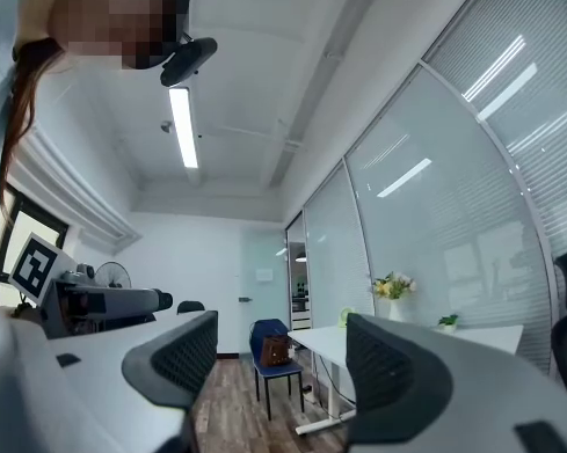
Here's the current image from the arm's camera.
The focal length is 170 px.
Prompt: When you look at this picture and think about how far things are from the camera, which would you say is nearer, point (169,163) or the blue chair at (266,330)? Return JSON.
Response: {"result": "blue chair at (266,330)"}

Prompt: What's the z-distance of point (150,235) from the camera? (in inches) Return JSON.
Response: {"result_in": 99.7}

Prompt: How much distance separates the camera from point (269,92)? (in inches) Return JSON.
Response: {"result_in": 77.5}

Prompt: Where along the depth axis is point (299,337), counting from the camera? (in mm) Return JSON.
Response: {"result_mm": 994}

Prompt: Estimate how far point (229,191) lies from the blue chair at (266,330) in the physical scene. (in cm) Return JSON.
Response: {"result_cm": 262.6}

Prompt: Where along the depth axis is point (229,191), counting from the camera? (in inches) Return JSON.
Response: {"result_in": 130.9}

